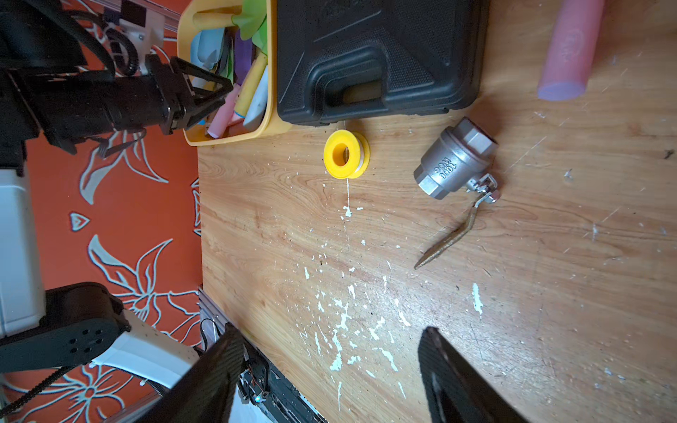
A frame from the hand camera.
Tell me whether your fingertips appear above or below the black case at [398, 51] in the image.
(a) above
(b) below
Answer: (b)
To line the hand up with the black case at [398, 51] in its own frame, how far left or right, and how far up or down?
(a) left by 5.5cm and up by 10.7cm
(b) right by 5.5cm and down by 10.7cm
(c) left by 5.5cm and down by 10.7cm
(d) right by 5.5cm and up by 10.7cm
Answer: (d)
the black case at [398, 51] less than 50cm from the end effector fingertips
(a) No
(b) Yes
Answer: (b)
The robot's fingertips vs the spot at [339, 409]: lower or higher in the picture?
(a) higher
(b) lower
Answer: (a)
